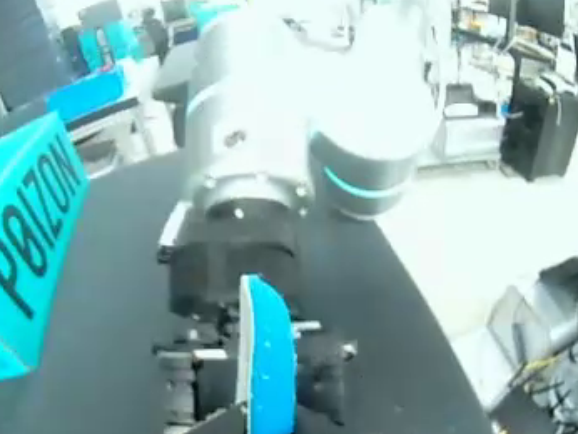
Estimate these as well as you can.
<question>Does the surface at (x=149, y=271) appear deeper in the image than the insole near (x=266, y=423)?</question>
<answer>yep</answer>
<question>What's the spatial distance between the surface at (x=40, y=297) and the insole near (x=266, y=423)?</question>
<answer>approx. 37.9 cm</answer>
<question>I need the depth offset of the surface at (x=131, y=201) relative to the surface at (x=314, y=339), please.</question>
<answer>approx. 29.9 cm</answer>
<question>Which sits in front relative to the camera, the surface at (x=40, y=297) or the surface at (x=446, y=247)?</question>
<answer>the surface at (x=40, y=297)</answer>
<question>How far is the surface at (x=321, y=301) to the surface at (x=149, y=271)?</question>
<answer>approx. 20.0 cm</answer>
<question>Is it more than 20 cm from the camera to the surface at (x=321, y=301)?</question>
<answer>yep</answer>
<question>Camera distance of the surface at (x=114, y=261)?</question>
<answer>approx. 40.3 cm</answer>
<question>Based on this photo, what's the distance between the surface at (x=314, y=339) and the surface at (x=114, y=261)?</question>
<answer>approx. 30.4 cm</answer>
